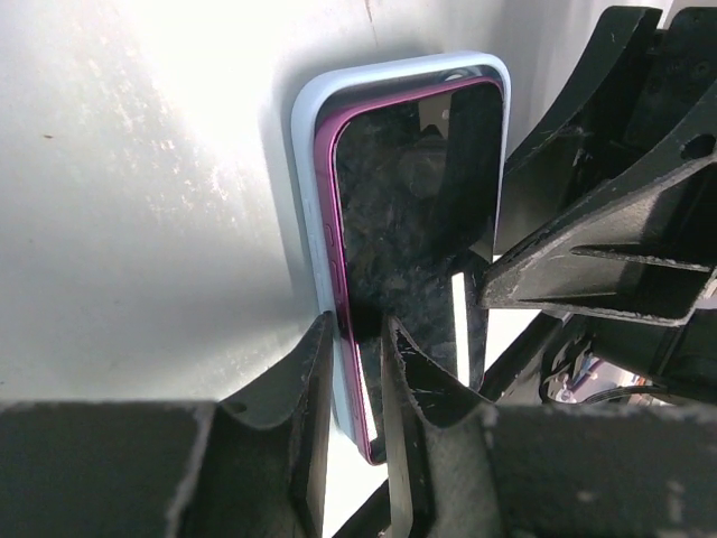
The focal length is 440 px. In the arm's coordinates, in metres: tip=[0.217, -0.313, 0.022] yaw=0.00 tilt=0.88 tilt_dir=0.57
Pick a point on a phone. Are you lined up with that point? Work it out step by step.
Phone: at (334, 92)
Where the gripper would land if it went straight down: (357, 324)
Error right in the image ≈ -0.005 m
Error up in the image ≈ 0.074 m
Image right, in the arm's axes = (cos(yaw), sin(yaw)) = (cos(0.00), sin(0.00)) = (1.000, 0.000)
Image up, in the arm's axes = (-sin(yaw), cos(yaw)) = (0.000, 1.000)
Move = error right * image right + error up * image up = -0.005 * (1.000, 0.000) + 0.074 * (0.000, 1.000) = (-0.005, 0.074) m
Goal = tip + move = (0.217, -0.313) + (-0.005, 0.074) = (0.212, -0.239) m
Length of the move = sqrt((-0.005)^2 + 0.074^2) = 0.074 m
Lined up (within 0.02 m)? 0.074 >= 0.02, so no
